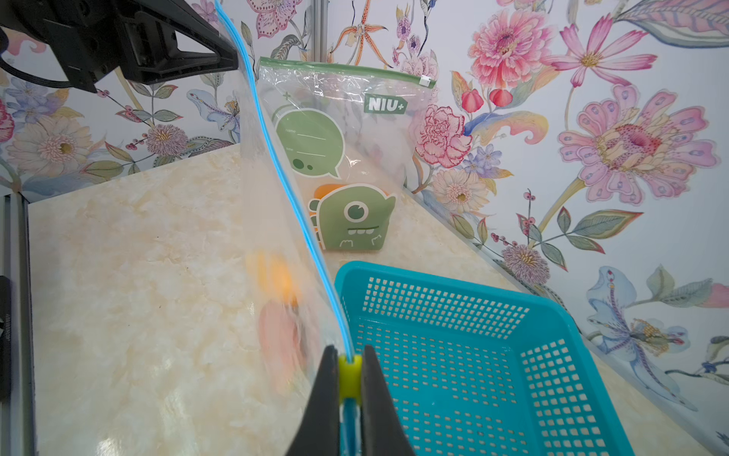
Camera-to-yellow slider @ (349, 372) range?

The estimated depth of the yellow slider @ (349, 372) from the camera is 3.3 in.

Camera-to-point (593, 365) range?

The estimated depth of point (593, 365) from the camera is 13.3 in.

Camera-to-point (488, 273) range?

The estimated depth of point (488, 273) from the camera is 21.2 in.

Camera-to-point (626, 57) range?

The estimated depth of point (626, 57) from the camera is 12.8 in.

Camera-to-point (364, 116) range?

The estimated depth of point (364, 116) from the camera is 15.2 in.

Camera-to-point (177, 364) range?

The estimated depth of point (177, 364) from the camera is 14.6 in.

